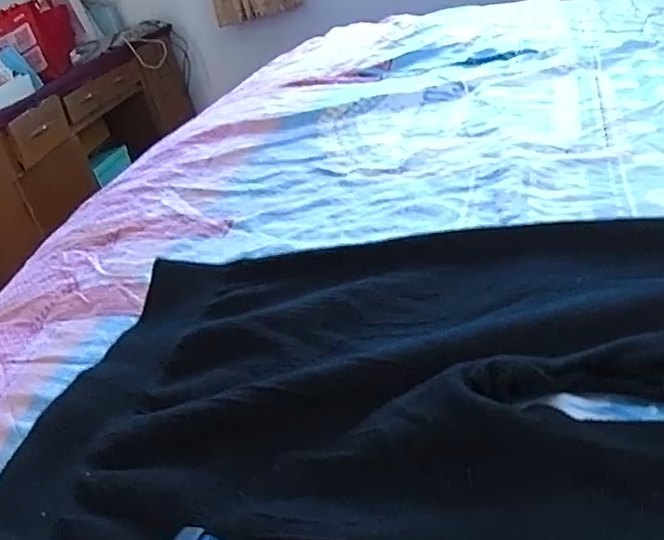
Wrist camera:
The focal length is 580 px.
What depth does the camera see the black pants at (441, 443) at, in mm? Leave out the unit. 217
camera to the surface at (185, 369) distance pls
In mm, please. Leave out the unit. 316
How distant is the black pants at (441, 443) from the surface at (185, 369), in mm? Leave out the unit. 162
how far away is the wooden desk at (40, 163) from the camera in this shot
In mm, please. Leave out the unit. 1734
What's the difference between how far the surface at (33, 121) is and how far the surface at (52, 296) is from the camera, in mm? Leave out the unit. 1208
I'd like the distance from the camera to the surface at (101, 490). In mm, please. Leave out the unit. 245
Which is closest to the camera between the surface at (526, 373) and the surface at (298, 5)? surface at (526, 373)
